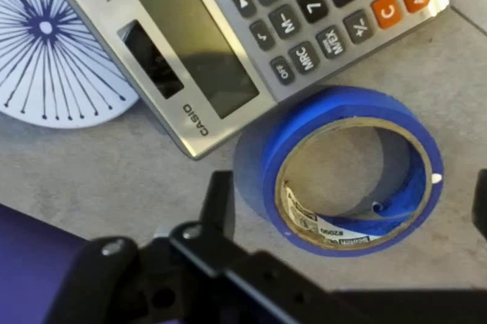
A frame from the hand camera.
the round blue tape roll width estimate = 9.0 centimeters.
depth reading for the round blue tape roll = 20.7 centimeters.
